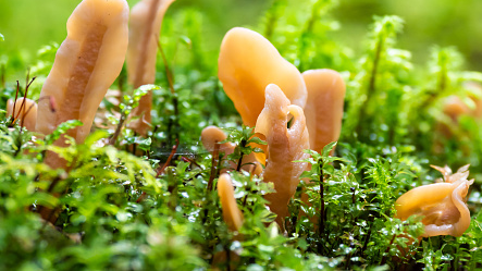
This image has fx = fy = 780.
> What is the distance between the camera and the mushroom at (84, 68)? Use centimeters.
14
